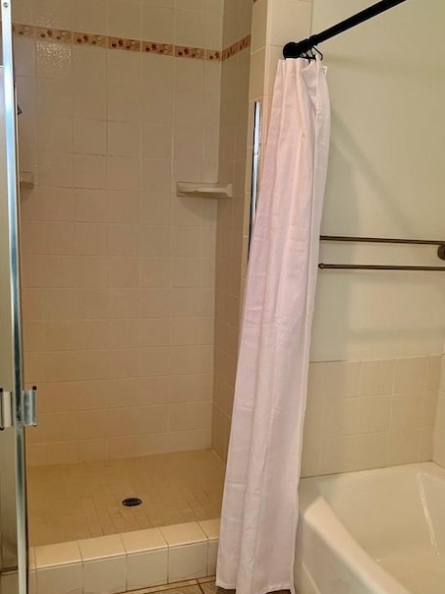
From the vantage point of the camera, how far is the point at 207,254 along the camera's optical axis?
311 cm

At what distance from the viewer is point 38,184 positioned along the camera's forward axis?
2.82 m

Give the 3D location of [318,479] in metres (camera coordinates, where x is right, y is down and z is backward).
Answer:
(0.36, 0.68, -2.28)

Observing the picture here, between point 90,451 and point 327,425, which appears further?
point 90,451

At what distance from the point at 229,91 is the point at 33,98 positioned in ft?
2.80

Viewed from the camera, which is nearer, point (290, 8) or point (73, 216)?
point (290, 8)

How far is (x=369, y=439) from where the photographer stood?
237 centimetres

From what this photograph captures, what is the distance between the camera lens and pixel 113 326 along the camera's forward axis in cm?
302

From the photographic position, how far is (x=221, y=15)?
2.97 m

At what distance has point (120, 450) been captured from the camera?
3109 millimetres

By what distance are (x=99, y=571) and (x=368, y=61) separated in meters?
1.98

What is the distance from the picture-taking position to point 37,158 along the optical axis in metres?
2.81

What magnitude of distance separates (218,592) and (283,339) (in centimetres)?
95

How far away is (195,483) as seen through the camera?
2853 millimetres

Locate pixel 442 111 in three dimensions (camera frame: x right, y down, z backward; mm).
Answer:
(804, -674, -2306)

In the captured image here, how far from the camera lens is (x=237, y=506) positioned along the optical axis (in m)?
2.09

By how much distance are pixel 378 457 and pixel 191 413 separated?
112 cm

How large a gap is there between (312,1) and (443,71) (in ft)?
1.81

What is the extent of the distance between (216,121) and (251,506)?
183cm

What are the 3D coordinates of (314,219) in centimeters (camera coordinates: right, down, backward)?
(30, -25, -201)
